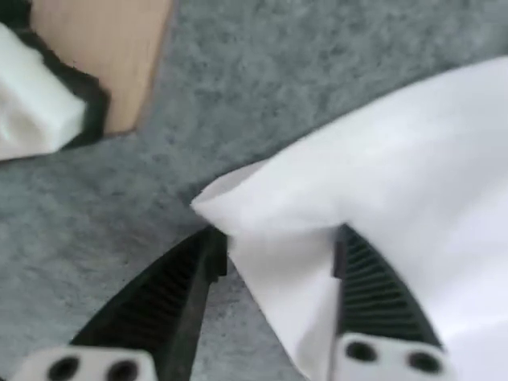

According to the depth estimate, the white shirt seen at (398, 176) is 10.8 cm from the camera.
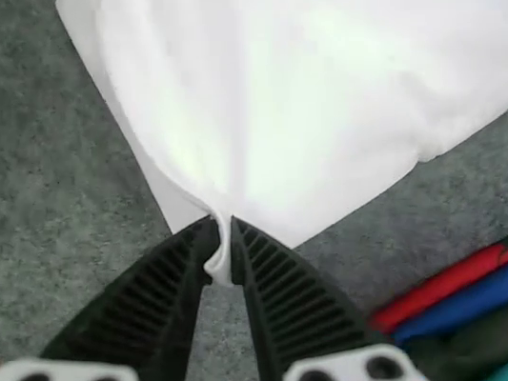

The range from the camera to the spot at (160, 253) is 11.4 cm.
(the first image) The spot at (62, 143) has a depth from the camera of 9.3 cm.
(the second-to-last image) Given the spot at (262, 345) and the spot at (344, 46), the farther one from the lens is the spot at (262, 345).
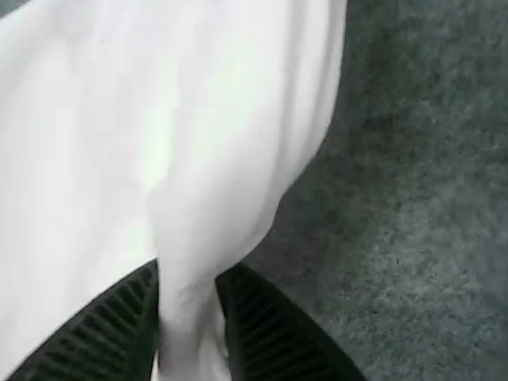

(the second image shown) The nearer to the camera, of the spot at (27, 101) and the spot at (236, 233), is the spot at (236, 233).
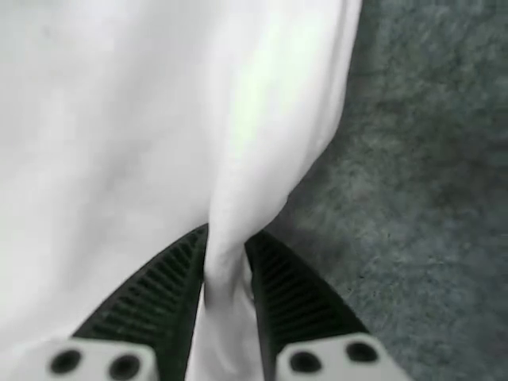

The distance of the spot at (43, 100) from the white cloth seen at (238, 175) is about 6.7 cm.
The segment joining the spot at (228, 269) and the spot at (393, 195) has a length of 6.1 cm.
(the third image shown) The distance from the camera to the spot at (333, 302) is 17.4 cm.
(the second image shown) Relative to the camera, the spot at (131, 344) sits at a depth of 8.7 cm.
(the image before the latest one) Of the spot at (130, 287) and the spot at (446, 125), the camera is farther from the spot at (446, 125).
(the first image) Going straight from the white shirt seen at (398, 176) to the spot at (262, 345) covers 8.6 cm.
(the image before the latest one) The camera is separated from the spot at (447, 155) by 15.8 cm.
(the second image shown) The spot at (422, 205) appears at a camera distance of 22.0 cm.
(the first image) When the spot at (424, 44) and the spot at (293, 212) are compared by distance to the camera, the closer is the spot at (424, 44).
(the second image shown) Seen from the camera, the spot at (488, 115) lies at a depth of 20.3 cm.
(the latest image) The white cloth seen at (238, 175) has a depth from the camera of 11.3 cm.
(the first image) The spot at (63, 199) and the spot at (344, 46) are 9.4 cm apart.
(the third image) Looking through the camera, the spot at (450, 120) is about 15.5 cm away.
